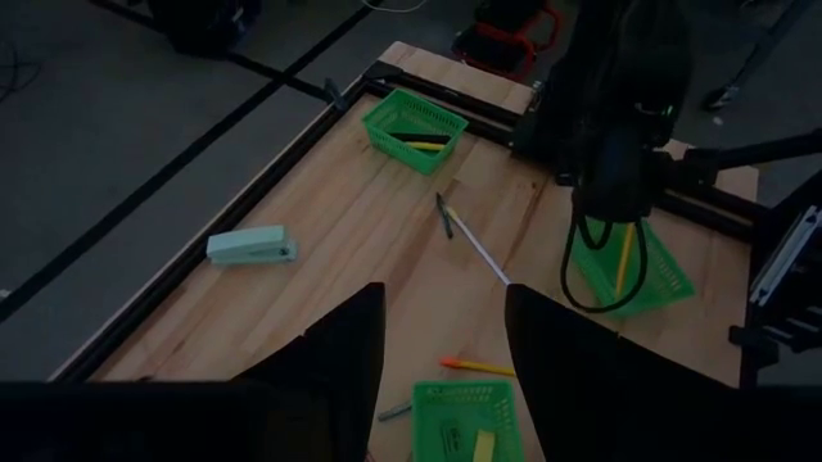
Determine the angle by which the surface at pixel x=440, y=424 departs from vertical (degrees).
89
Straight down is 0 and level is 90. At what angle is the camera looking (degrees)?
34
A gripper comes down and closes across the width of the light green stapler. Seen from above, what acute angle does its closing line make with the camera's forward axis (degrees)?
5
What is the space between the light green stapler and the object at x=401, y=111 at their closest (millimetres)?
221
